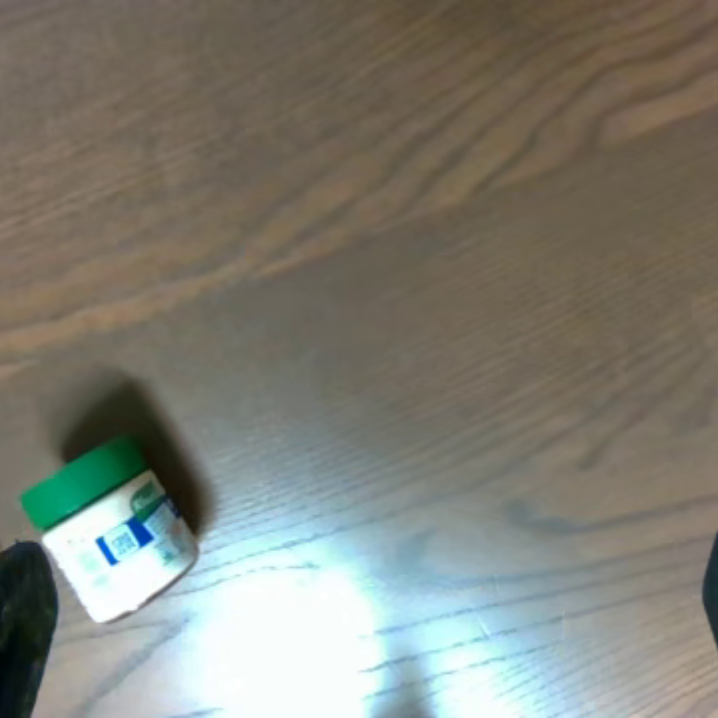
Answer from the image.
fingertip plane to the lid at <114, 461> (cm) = 22
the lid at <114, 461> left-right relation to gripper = left
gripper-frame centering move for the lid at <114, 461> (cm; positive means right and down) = [-14, 13]
